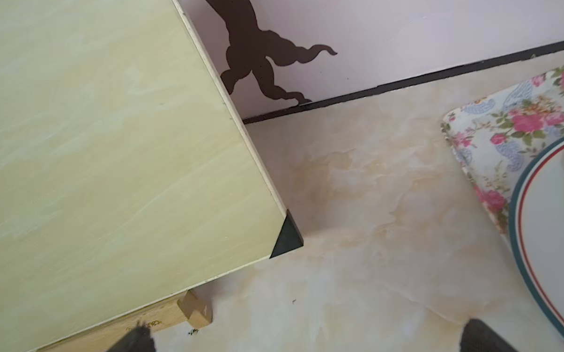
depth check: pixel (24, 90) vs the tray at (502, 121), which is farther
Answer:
The tray at (502, 121).
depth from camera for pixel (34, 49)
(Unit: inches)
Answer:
Approximately 8.8 inches.
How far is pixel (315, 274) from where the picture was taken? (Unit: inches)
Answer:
Approximately 12.3 inches.
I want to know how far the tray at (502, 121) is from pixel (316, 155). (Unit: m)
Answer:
Approximately 0.212 metres.
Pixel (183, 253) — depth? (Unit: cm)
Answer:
Approximately 27.1 centimetres.
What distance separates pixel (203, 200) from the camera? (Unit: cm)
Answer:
Approximately 24.9 centimetres.
